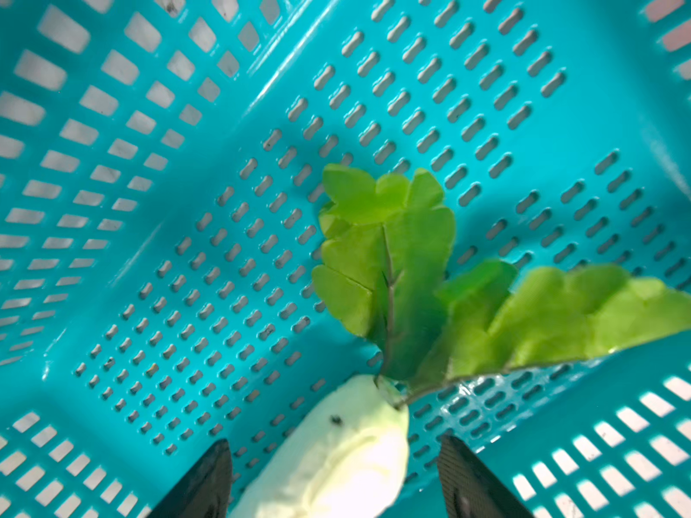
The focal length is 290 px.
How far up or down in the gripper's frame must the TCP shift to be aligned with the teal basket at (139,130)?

Up 9 centimeters.

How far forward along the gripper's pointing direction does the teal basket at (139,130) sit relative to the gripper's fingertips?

6 centimeters.

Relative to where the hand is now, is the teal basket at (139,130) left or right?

Left.

